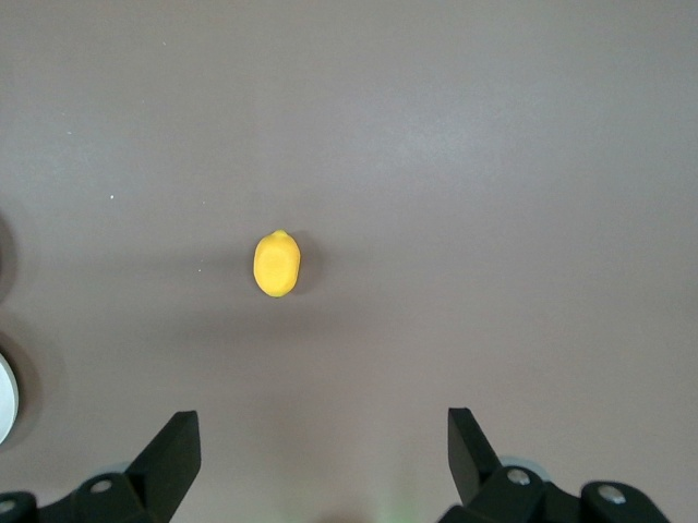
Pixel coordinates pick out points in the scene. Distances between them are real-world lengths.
The distance of pixel (x=555, y=20) from pixel (x=188, y=380) is about 71cm.
As far as I can tell, pixel (x=101, y=40) is 56cm from the camera.
In camera coordinates, pixel (x=34, y=280) has a depth of 62cm.
Of the pair pixel (x=188, y=380) and pixel (x=647, y=81), the one farther out is pixel (x=188, y=380).
The distance from pixel (x=647, y=81) to pixel (x=34, y=280) is 90cm.
The distance between the camera and pixel (x=517, y=98) comes out to 55cm.
The actual distance between pixel (x=101, y=40) and pixel (x=517, y=98) is close to 56cm.
